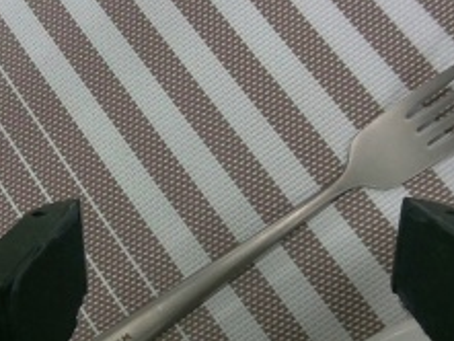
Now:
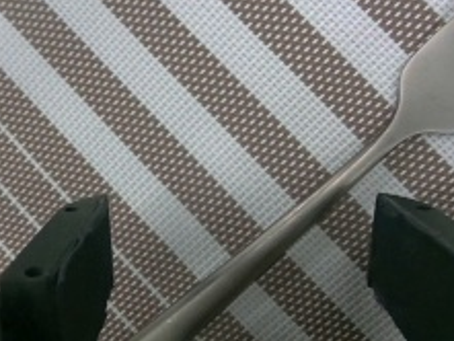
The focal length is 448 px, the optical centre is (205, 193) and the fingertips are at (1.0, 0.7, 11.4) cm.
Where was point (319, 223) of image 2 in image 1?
[283, 244]
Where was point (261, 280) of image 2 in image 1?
[234, 284]
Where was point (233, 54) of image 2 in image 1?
[233, 112]
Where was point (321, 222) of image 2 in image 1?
[284, 244]
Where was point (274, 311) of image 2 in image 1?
[240, 310]
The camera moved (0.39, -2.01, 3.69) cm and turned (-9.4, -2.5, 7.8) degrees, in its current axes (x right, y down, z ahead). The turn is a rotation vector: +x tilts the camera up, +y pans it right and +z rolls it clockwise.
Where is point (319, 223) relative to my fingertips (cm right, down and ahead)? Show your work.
Same point in image 1: (283, 244)
Lens distortion: small
Without the rotation = (283, 244) rotated by (9.4, 2.5, -7.8) degrees = (304, 158)
Disparity in y = 158 - 223 = -65 px
Pixels from centre = 158 - 193 = -35 px
Depth = (focal length × move down - pixels from centre × move ahead) / disparity = (448 × (-2.01) - (-35) × 3.69) / (-65) = (-900.48 - (-129.15)) / (-65) = -771.33 / (-65) = 11.9 cm
Right of the camera = (x - centre x) × depth / focal length = (319 - 205) × 11.9 / 448 = 3.0 cm
Down from the camera = (y - centre y) × depth / focal length = (223 - 193) × 11.9 / 448 = 0.8 cm
Offset = (right, down, depth) - fingertips = (3.0, 0.8, 11.9) - (1.0, 0.7, 11.4) = (2.0, 0.1, 0.5) cm
If I closed now, would that point be between the fingertips? maybe
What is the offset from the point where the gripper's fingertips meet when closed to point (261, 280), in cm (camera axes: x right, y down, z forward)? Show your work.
Same point in image 1: (234, 284)
Lens distortion: small
Without the rotation = (234, 284) rotated by (9.4, 2.5, -7.8) degrees = (260, 204)
Disparity in y = 204 - 280 = -76 px
Pixels from centre = 204 - 193 = 11 px
Depth = (focal length × move down - pixels from centre × move ahead) / disparity = (448 × (-2.01) - 11 × 3.69) / (-76) = (-900.48 - 40.59) / (-76) = -941.07 / (-76) = 12.4 cm
Right of the camera = (x - centre x) × depth / focal length = (261 - 205) × 12.4 / 448 = 1.6 cm
Down from the camera = (y - centre y) × depth / focal length = (280 - 193) × 12.4 / 448 = 2.4 cm
Offset = (right, down, depth) - fingertips = (1.6, 2.4, 12.4) - (1.0, 0.7, 11.4) = (0.6, 1.7, 1.0) cm
If I closed now, would that point be between the fingertips? no
